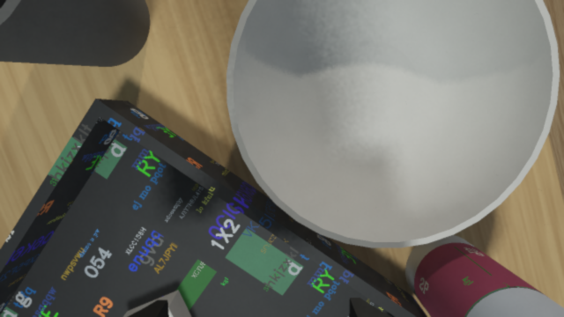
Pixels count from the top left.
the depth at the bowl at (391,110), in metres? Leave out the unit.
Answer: 0.207
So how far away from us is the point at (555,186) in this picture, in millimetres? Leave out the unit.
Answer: 217
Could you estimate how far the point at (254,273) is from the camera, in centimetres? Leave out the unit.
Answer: 22.0
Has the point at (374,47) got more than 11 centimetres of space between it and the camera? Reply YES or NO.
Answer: YES
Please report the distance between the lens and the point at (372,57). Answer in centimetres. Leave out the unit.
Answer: 20.3
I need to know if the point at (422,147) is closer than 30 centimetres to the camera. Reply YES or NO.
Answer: YES
